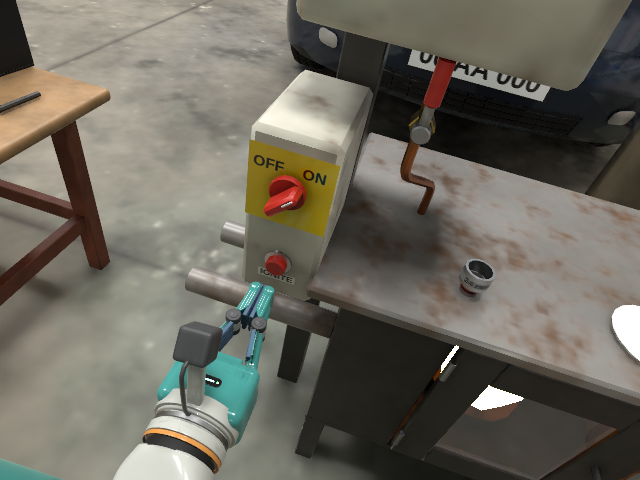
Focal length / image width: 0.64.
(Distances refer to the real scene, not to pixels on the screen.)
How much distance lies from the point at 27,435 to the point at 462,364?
824 millimetres

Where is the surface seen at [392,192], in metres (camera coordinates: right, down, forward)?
(0.111, -0.073, 0.636)

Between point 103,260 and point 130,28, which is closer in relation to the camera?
point 103,260

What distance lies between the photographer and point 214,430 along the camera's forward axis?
1.012ft

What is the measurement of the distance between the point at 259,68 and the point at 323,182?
6.946 ft

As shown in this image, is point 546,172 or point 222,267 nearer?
point 222,267

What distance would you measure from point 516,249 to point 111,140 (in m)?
1.49

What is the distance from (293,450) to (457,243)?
22.69 inches

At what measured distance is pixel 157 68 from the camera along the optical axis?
81.40 inches

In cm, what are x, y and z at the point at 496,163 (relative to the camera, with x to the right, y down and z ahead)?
(82.6, -35.8, 194.7)

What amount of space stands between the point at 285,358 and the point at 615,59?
4.750 ft

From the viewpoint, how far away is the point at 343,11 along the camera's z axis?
0.33 meters

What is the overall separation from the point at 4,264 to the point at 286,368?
0.79 metres

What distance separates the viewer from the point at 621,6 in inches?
11.26

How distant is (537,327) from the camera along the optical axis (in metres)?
0.48

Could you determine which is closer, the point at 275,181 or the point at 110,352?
the point at 275,181

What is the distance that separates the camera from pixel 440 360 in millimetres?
543

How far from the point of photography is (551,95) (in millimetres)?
1456

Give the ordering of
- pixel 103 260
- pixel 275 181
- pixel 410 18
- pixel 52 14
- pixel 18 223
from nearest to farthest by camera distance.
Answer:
pixel 410 18, pixel 275 181, pixel 103 260, pixel 18 223, pixel 52 14

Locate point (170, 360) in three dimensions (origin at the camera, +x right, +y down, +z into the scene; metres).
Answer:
(-0.346, 0.279, 0.962)

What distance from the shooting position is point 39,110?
0.72 metres

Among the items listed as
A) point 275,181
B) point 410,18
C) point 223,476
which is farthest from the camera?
point 223,476

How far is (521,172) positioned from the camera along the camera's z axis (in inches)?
75.75
